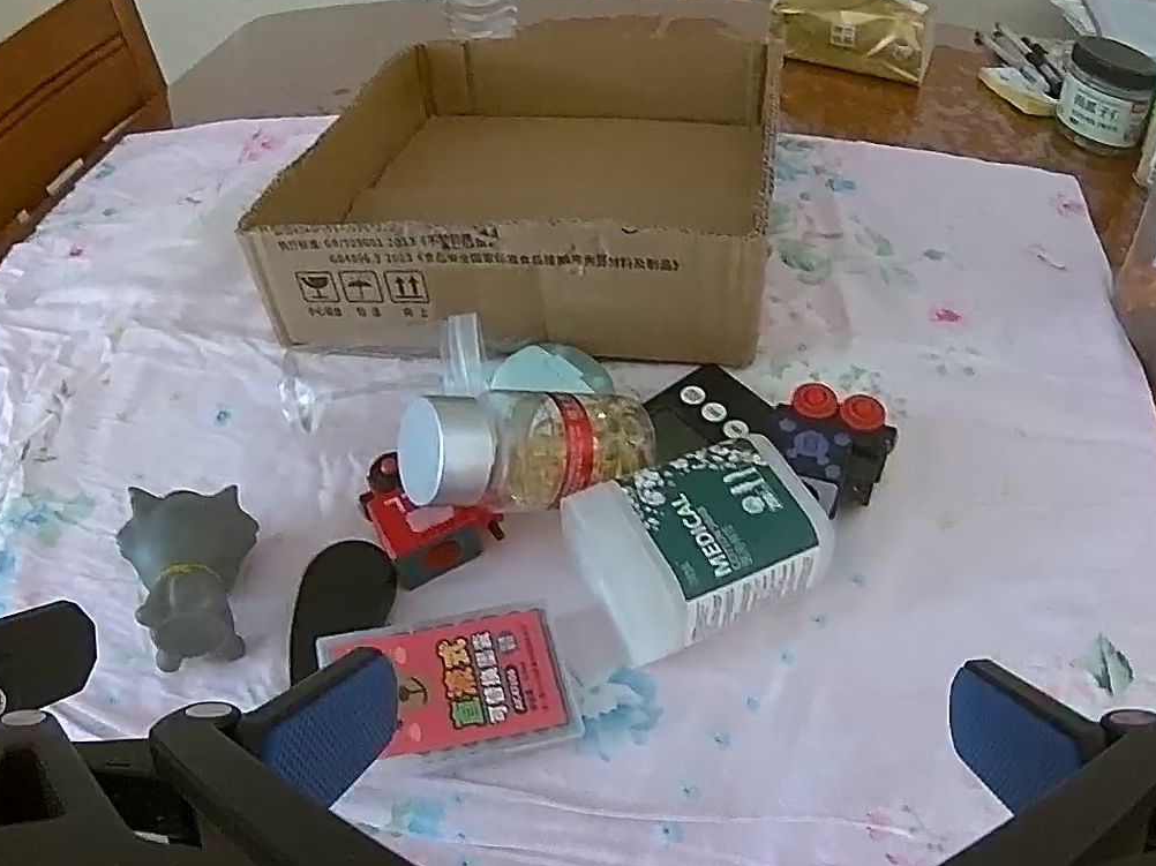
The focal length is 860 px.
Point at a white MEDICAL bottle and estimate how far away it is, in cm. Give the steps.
Position in the image: (705, 555)
Edges: (591, 591), (805, 485)
Size in pixels = √((805 − 591)² + (591 − 485)²) = 239 px
Actual size ≈ 8.6 cm
Depth = focal length × actual size / size in pixels = 860 × 8.6 / 239 = 30.9 cm
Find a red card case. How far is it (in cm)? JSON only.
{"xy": [474, 676], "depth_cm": 28.7}
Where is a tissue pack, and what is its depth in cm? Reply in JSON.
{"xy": [854, 24], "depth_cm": 61.3}
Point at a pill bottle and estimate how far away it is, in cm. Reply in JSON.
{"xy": [532, 451], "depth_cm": 30.0}
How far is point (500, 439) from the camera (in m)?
0.29
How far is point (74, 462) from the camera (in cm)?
36.4
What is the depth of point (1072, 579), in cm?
33.0
